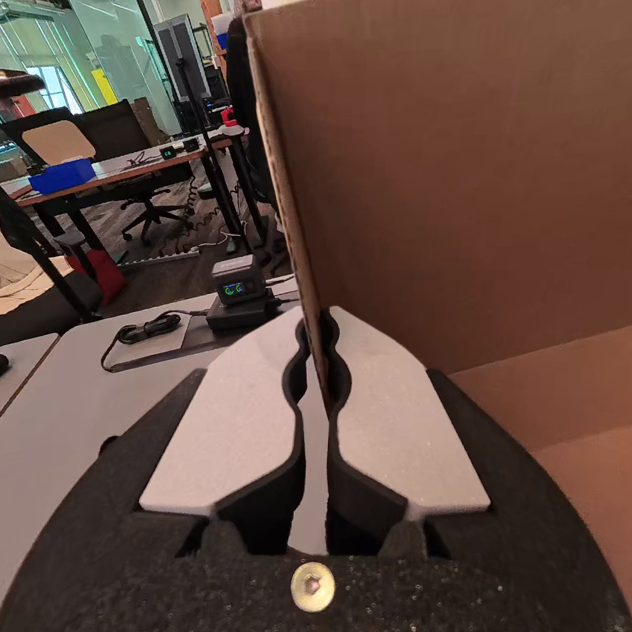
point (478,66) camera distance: 5.1 inches
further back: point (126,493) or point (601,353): point (601,353)
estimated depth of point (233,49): 52.6 inches
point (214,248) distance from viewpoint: 107.7 inches
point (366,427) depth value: 3.0 inches
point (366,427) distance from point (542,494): 1.3 inches
